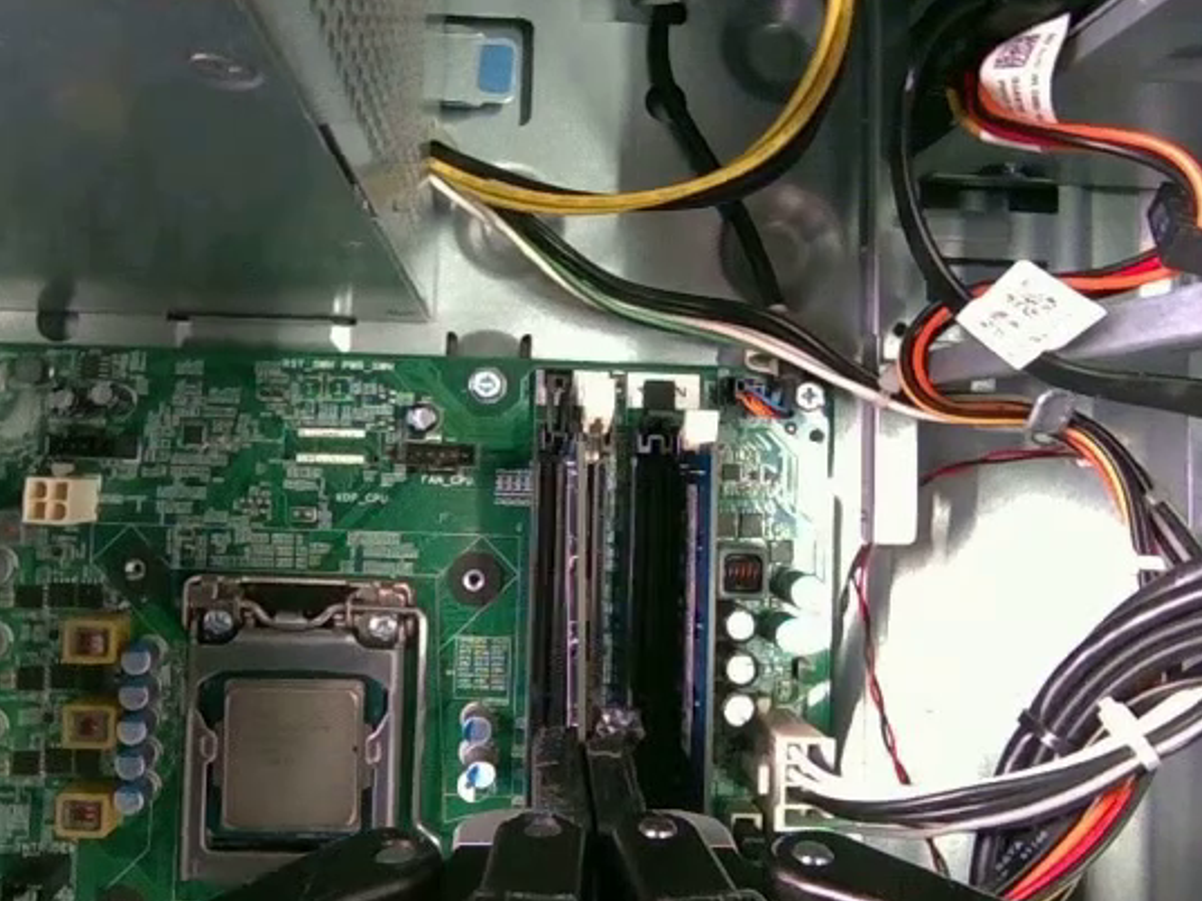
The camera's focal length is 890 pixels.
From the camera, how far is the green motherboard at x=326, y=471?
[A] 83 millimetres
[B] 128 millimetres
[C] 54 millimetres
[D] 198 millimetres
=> [D]
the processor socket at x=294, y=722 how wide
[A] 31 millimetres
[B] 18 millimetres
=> [A]
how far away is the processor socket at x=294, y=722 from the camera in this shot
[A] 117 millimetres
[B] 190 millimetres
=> [B]
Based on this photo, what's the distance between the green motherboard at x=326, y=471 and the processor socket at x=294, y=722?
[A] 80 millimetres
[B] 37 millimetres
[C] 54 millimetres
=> [C]
